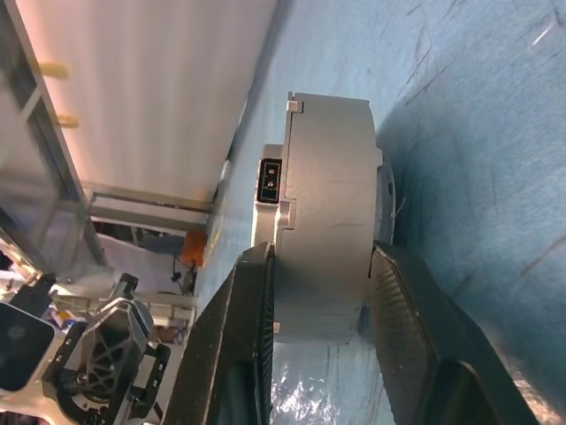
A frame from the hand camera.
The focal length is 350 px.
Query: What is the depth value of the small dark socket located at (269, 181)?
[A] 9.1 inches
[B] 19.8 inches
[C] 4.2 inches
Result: C
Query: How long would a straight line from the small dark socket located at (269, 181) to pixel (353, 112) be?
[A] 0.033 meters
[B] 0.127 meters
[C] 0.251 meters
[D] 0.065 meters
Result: A
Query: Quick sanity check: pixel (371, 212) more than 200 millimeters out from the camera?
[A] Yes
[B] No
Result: B
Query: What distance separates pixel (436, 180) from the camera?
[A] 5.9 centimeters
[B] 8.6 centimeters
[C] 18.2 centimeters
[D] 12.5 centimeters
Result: D
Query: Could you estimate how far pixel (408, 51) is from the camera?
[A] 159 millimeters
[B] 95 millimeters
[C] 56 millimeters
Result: A
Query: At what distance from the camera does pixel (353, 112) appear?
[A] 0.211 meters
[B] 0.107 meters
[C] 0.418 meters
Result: B
